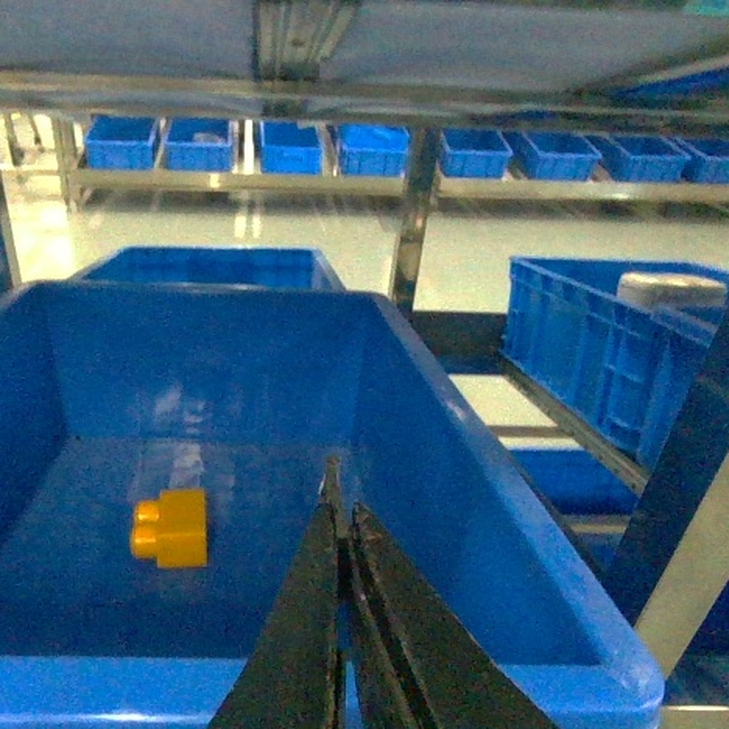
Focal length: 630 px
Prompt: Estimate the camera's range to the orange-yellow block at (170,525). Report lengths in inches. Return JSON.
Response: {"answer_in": 19.1}

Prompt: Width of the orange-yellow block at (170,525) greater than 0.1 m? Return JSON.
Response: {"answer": false}

